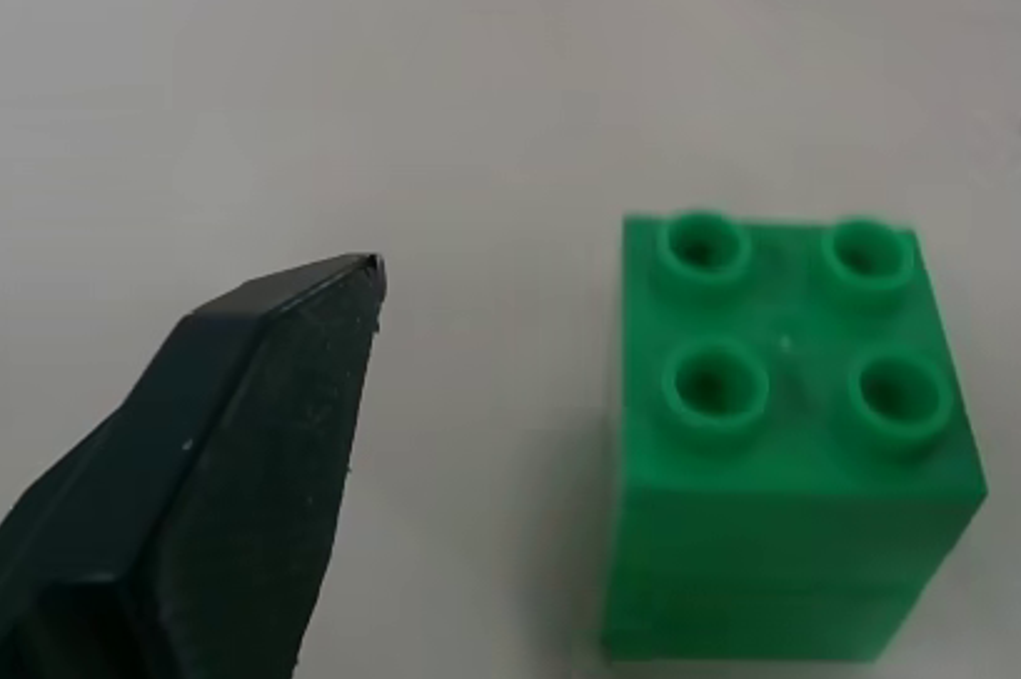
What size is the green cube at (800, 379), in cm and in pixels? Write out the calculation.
Physical size ≈ 4.9 cm
Opposite edges: (791, 661), (806, 224)
Size in the image = √((806 - 791)² + (661 - 224)²) = 437 px
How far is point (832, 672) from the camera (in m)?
0.109
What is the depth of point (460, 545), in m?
0.114
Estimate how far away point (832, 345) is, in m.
0.100
